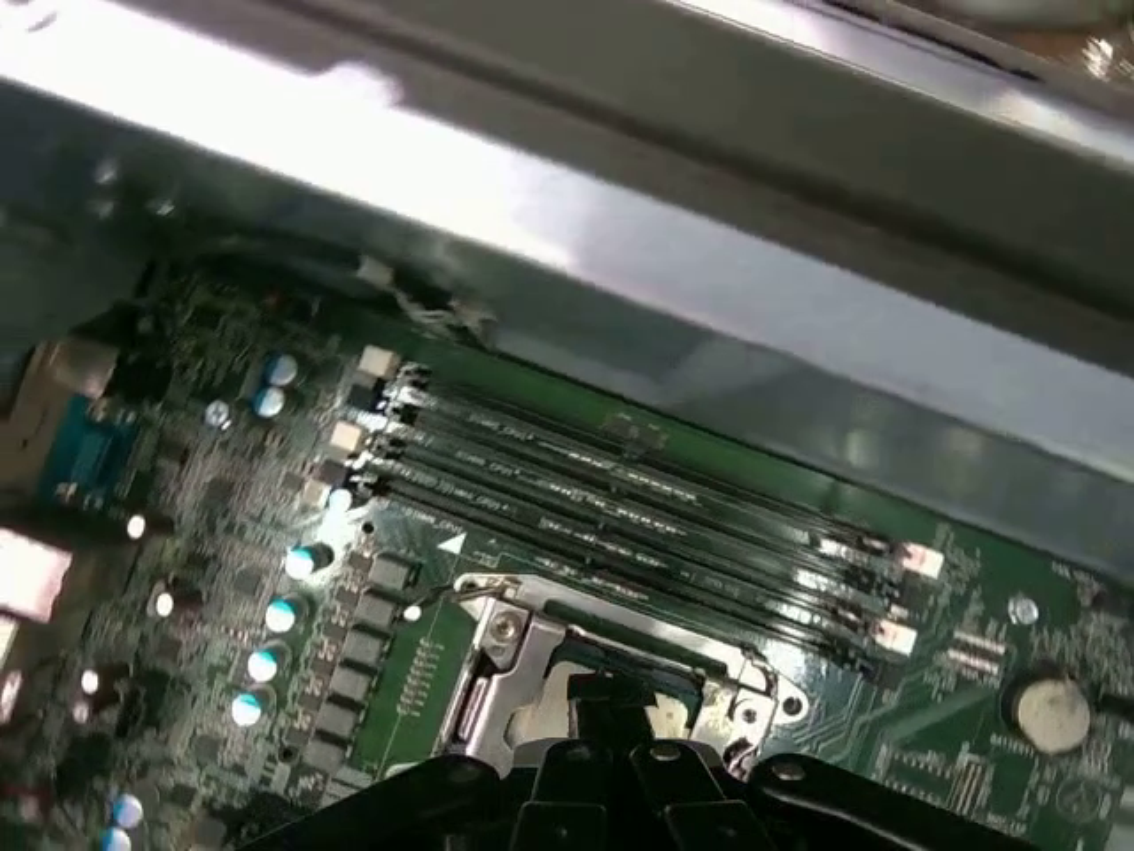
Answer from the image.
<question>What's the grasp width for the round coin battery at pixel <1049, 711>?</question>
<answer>Looks like 2.2 centimeters.</answer>
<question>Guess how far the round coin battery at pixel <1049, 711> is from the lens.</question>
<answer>Estimated at 18.8 centimeters.</answer>
